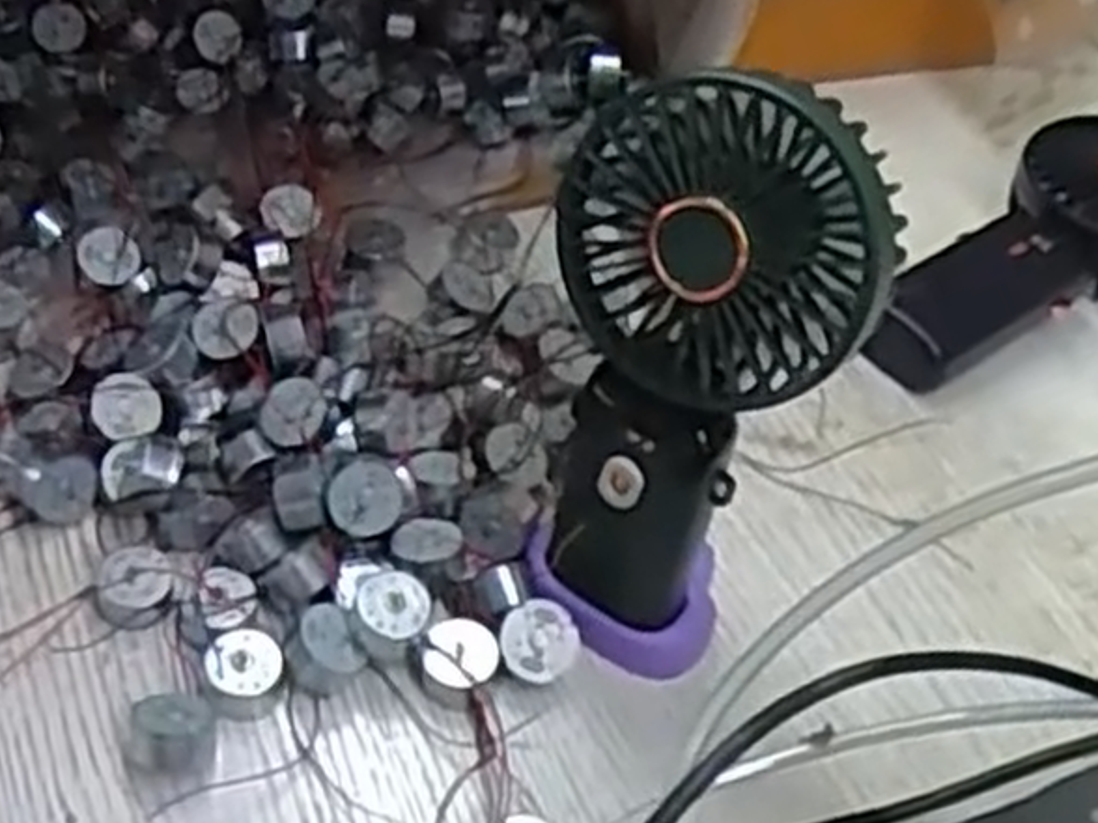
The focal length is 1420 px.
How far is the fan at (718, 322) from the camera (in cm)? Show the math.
Edge pixels: (671, 76), (661, 632)
Real span ≈ 16.0 cm
Span in pixels = √((671 − 661)² + (632 − 76)²) = 556 px
Depth = focal length × real span / span in pixels = 1420 × 16.0 / 556 = 40.9 cm
